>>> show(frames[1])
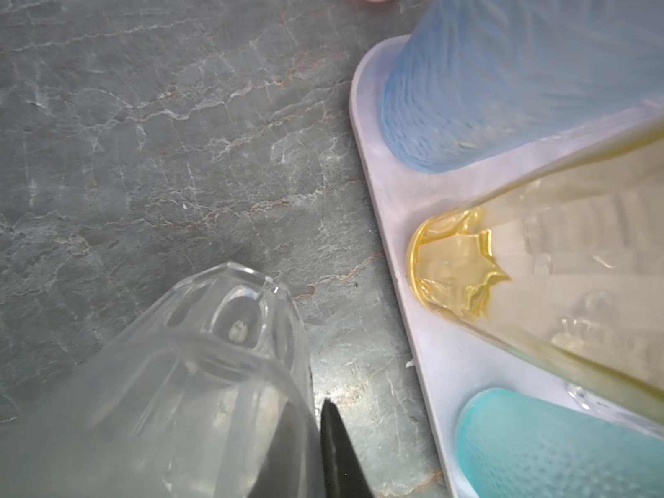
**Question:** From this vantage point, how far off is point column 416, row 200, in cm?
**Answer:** I'd say 17.2 cm.

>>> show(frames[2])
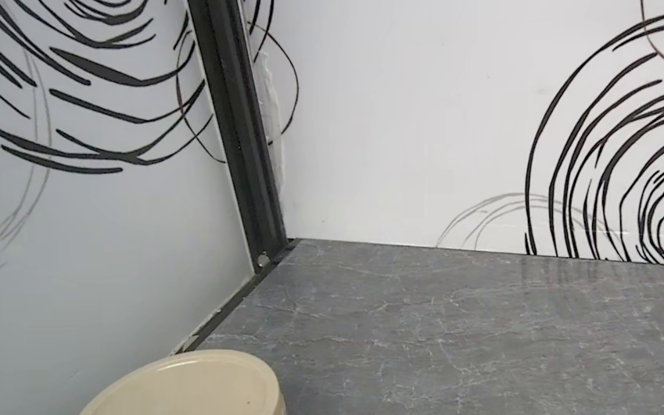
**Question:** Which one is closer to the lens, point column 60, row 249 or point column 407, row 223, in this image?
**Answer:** The closer one is point column 60, row 249.

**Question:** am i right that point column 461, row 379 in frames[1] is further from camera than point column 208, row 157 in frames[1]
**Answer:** Yes.

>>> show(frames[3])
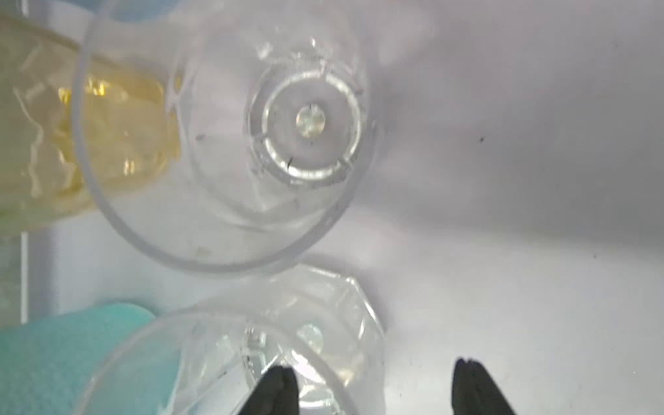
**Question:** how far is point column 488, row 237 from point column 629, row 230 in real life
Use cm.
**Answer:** It comes to 5.6 cm.

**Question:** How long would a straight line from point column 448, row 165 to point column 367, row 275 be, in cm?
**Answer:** Straight line: 5.8 cm.

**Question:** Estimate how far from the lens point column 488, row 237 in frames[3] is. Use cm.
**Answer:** Maybe 18.6 cm.

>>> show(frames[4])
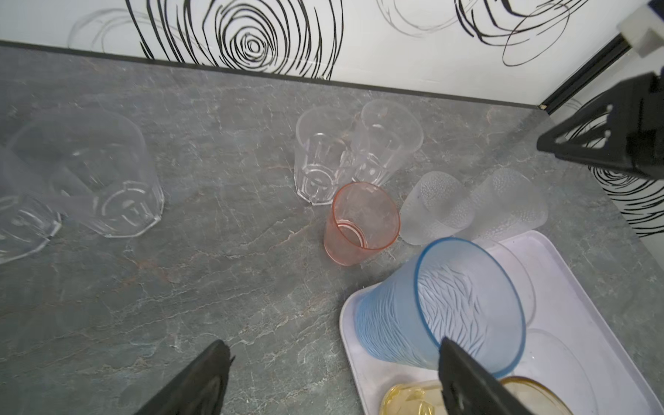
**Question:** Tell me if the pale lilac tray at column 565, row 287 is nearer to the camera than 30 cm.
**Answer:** No.

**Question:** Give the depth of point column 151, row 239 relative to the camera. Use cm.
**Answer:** Its depth is about 26.4 cm.

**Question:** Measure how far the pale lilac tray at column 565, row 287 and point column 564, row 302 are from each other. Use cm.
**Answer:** Best guess: 2.6 cm.

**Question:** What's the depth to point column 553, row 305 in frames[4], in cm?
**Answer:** About 35.4 cm from the camera.

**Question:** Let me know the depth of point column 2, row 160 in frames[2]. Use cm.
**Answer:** It's 38.3 cm away.

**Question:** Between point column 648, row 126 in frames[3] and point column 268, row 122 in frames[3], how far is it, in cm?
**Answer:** About 16.2 cm apart.

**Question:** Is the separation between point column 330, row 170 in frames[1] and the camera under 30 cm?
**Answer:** Yes.

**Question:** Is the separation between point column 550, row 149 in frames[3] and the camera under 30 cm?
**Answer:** Yes.

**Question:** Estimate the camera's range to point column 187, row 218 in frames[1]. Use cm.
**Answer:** The depth is 14.2 cm.

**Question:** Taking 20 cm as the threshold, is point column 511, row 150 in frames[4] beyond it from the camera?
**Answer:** Yes.

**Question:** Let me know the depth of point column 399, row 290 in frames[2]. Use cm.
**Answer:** Looks like 43.6 cm.

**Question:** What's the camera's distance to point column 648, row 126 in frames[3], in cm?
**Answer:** It's 16.6 cm away.

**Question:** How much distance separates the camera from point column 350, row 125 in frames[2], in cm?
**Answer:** Its depth is about 55.6 cm.

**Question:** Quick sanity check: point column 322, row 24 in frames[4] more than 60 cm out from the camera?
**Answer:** No.

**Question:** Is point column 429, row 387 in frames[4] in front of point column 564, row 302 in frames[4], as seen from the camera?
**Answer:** Yes.

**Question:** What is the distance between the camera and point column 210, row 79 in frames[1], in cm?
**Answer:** Around 14.7 cm.

